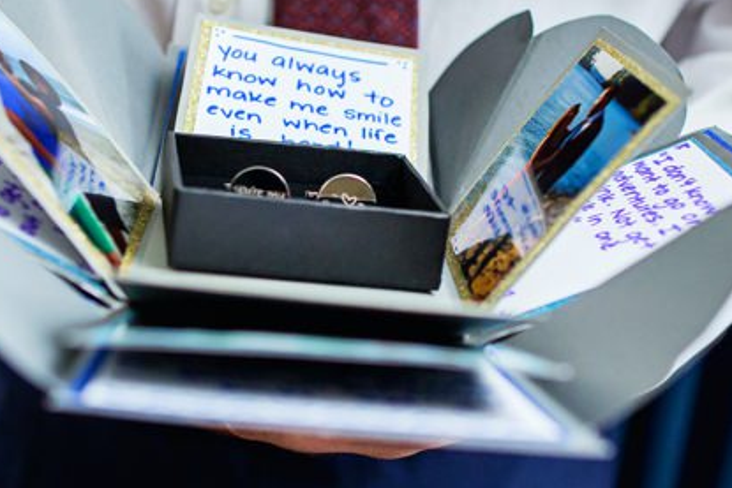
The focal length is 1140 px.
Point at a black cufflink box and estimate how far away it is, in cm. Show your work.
Pixel: (297, 217)
Endpoints: (163, 192), (445, 238)
Size in pixels = sqrt((445 - 163)^2 + (238 - 192)^2) = 286 px
True size ≈ 8.3 cm
Distance from the camera = focal length * true size / size in pixels = 1140 * 8.3 / 286 = 33.1 cm
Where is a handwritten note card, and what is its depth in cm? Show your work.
Pixel: (628, 222)
Endpoints: (500, 309), (720, 161)
Size in pixels = sqrt((720 - 500)^2 + (309 - 161)^2) = 265 px
True size ≈ 8.3 cm
Distance from the camera = focal length * true size / size in pixels = 1140 * 8.3 / 265 = 35.7 cm
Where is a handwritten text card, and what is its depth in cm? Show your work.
Pixel: (300, 90)
Endpoints: (187, 74), (417, 106)
Size in pixels = sqrt((417 - 187)^2 + (106 - 74)^2) = 232 px
True size ≈ 8.2 cm
Distance from the camera = focal length * true size / size in pixels = 1140 * 8.2 / 232 = 40.3 cm
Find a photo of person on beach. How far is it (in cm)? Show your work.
Pixel: (552, 166)
Endpoints: (459, 282), (634, 69)
Size in pixels = sqrt((634 - 459)^2 + (282 - 69)^2) = 276 px
True size ≈ 8.1 cm
Distance from the camera = focal length * true size / size in pixels = 1140 * 8.1 / 276 = 33.5 cm
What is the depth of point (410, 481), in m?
0.483
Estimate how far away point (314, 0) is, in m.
0.454
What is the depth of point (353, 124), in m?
0.400
